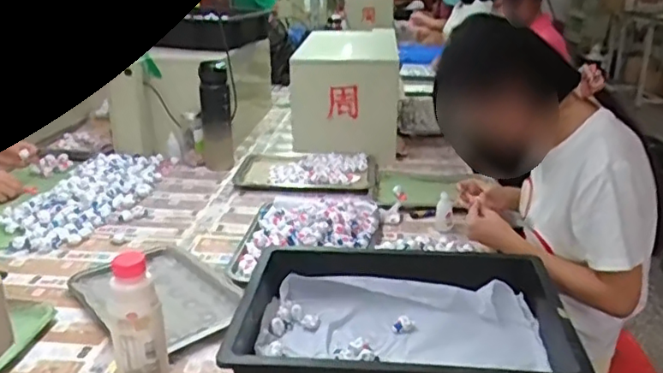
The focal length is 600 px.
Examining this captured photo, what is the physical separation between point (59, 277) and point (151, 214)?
276 millimetres

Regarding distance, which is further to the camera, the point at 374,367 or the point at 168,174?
the point at 168,174

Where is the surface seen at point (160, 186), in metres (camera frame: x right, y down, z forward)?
(-0.411, 0.001, 1.449)

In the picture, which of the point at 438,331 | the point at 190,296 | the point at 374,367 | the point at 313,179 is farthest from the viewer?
the point at 313,179

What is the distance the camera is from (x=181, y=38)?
170.7cm

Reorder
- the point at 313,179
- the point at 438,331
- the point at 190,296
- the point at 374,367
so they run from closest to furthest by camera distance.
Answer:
the point at 374,367
the point at 438,331
the point at 190,296
the point at 313,179

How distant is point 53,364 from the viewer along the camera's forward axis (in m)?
0.853

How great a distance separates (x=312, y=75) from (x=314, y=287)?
0.729m

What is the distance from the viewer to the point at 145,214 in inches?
51.11

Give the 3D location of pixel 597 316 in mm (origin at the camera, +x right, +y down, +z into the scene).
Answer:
(443, 217, 1002)

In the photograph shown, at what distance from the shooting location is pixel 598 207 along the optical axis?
0.927 meters

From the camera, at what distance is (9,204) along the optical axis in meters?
1.305

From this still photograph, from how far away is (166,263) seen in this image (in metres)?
1.100

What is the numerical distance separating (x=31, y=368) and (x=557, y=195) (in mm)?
838

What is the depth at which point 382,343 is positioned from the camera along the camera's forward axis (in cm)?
88.6

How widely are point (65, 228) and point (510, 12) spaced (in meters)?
1.453

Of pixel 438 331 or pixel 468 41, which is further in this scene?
pixel 468 41

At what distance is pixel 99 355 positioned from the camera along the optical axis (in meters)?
0.851

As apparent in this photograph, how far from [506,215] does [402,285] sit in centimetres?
33.0

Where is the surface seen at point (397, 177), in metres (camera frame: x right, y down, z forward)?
(0.166, -0.023, 1.530)

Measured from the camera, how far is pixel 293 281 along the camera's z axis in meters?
0.979

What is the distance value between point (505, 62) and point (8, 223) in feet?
3.366

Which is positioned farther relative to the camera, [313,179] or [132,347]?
[313,179]
